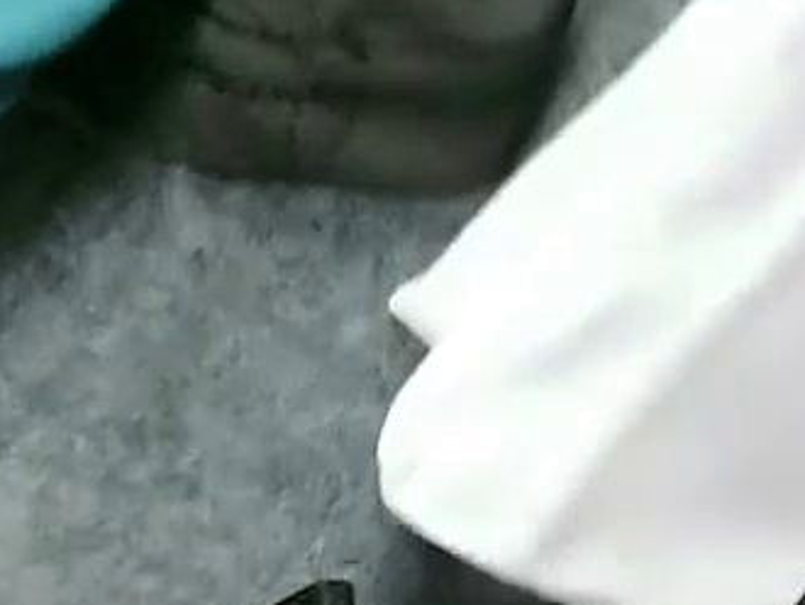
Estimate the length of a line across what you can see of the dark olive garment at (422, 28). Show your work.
Physical span ≈ 4.3 cm
Endpoints: (189, 28), (564, 28)
Apparent span = 564 - 189 = 375 px
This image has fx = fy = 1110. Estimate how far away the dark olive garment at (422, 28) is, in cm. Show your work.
Depth = focal length · physical span / apparent span = 1110 · 4.3 / 375 = 12.7 cm
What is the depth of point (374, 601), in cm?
15.1
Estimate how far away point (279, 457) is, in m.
0.148
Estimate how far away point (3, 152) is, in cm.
14.1
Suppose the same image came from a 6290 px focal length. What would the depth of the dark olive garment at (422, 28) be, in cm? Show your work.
Depth = focal length · physical span / apparent span = 6290 · 4.3 / 375 = 72.1 cm
